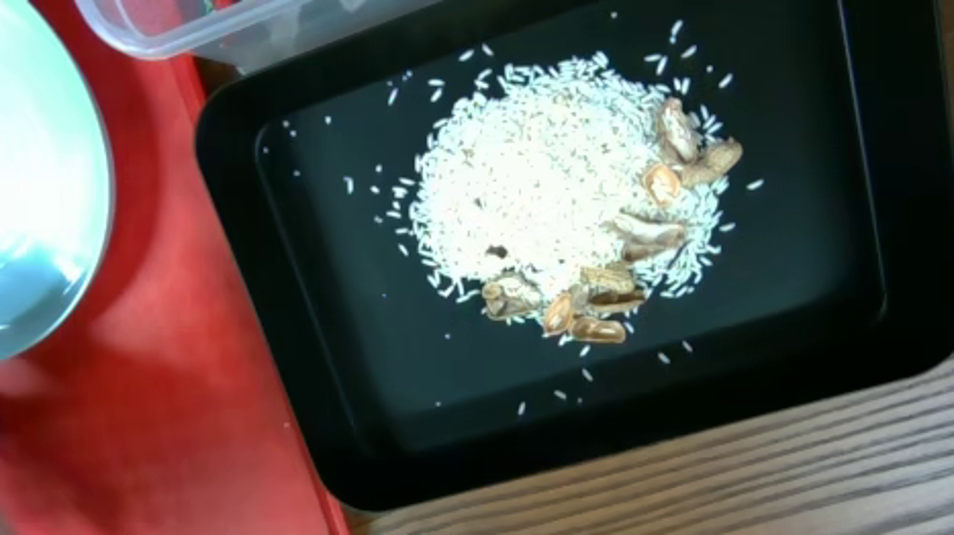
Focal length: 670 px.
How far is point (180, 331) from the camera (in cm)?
31.9
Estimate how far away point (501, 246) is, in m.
0.291
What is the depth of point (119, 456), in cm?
33.9
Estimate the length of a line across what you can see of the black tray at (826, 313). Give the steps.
Real size ≈ 27.0 cm
Edge pixels: (253, 297), (945, 119)
Size in the image = √((945 − 253)² + (297 − 119)²) = 715 px
